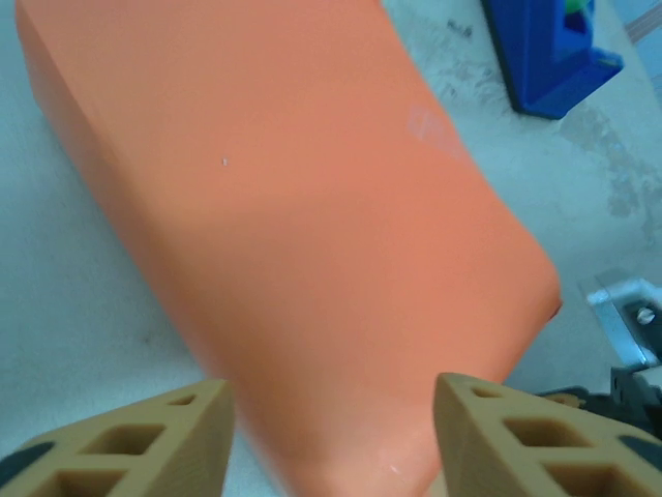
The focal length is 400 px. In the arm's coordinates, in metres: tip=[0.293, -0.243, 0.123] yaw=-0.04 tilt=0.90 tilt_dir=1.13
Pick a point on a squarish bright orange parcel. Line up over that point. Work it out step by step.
Squarish bright orange parcel: at (276, 166)
Where the gripper would land: (278, 393)
Gap right in the image ≈ -0.006 m
Gap up in the image ≈ 0.076 m
Image right, in the arm's axes = (cos(yaw), sin(yaw)) = (cos(-0.04), sin(-0.04)) = (0.999, -0.040)
Image up, in the arm's axes = (-sin(yaw), cos(yaw)) = (0.040, 0.999)
Move = gap right × image right + gap up × image up = -0.006 × (0.999, -0.040) + 0.076 × (0.040, 0.999) = (-0.003, 0.076) m
Goal = tip + move = (0.293, -0.243) + (-0.003, 0.076) = (0.290, -0.167) m
Distance to move = √((-0.003)² + 0.076²) = 0.076 m
Lined up before moving (within 0.02 m)? 0.076 ≥ 0.02, so no
